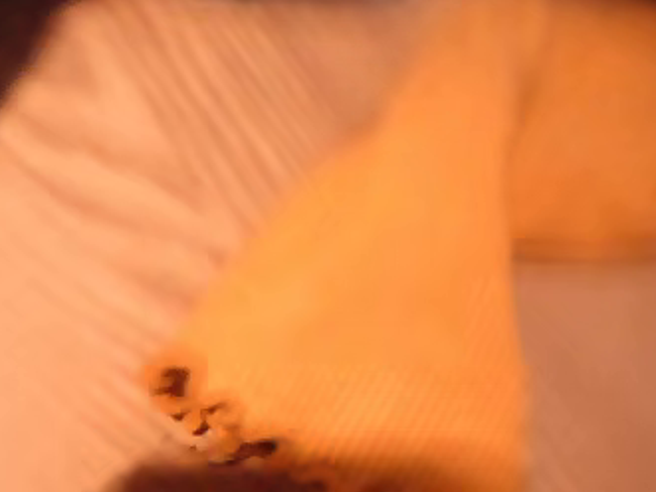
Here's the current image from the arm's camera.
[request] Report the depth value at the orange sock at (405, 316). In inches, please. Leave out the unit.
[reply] 6.4
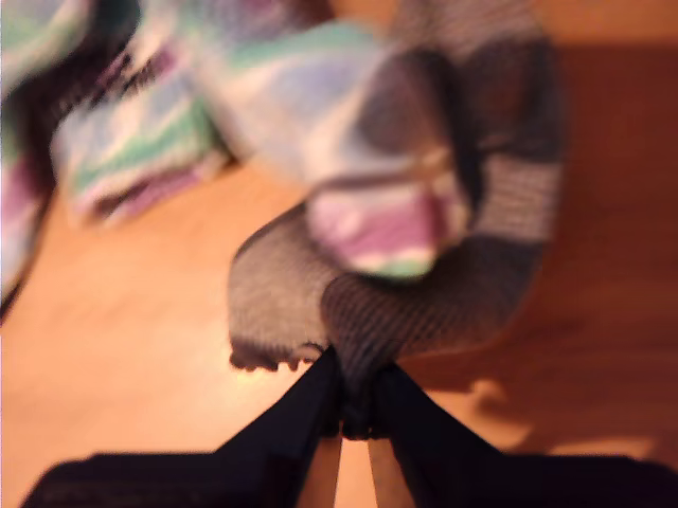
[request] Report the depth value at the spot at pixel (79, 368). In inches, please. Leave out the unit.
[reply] 8.1
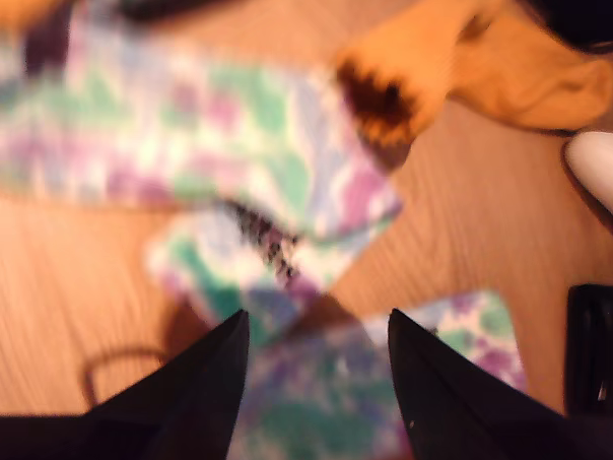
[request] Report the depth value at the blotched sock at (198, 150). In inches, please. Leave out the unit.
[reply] 8.0
